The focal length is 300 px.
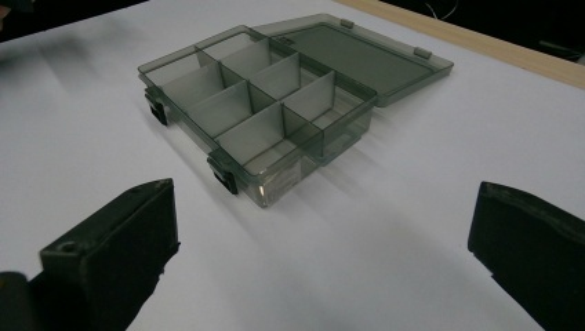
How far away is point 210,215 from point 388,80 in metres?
0.230

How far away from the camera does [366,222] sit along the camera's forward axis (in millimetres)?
217

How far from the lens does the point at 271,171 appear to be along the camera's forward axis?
20.2 centimetres

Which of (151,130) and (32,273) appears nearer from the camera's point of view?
(32,273)

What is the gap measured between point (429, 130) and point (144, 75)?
27.5 centimetres

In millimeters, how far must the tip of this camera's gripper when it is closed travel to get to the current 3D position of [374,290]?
110

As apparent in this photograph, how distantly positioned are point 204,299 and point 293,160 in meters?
0.106

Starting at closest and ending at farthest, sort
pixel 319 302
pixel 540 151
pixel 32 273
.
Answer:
pixel 319 302 → pixel 32 273 → pixel 540 151

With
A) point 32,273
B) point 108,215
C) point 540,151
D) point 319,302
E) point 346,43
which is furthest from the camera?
point 346,43

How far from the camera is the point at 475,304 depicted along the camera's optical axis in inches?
6.90

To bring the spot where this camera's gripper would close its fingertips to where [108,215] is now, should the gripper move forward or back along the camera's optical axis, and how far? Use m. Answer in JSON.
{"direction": "back", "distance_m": 0.046}

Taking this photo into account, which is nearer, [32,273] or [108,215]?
[108,215]

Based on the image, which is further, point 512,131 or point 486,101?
point 486,101

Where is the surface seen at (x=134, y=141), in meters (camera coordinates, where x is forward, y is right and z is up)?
(0.288, -0.152, 0.023)

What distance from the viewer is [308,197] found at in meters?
0.234

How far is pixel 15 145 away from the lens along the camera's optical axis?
0.295 meters

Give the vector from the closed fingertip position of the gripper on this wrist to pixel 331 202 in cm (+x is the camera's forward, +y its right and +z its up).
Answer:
(11.8, 2.2, -2.2)

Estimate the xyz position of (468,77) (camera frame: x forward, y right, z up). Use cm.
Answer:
(32.2, 19.1, 9.5)

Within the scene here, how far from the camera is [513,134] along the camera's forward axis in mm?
262

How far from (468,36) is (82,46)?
1.755 feet

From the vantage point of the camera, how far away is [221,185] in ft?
0.807

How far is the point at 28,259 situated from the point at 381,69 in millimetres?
360

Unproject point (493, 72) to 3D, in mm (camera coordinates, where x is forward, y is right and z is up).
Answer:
(325, 220, 102)

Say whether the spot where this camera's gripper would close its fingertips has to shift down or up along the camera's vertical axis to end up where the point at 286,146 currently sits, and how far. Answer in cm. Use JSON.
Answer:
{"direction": "up", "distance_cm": 2.3}

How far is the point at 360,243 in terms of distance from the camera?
0.677ft

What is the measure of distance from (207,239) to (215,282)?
33 millimetres

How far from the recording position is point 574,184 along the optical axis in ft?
0.733
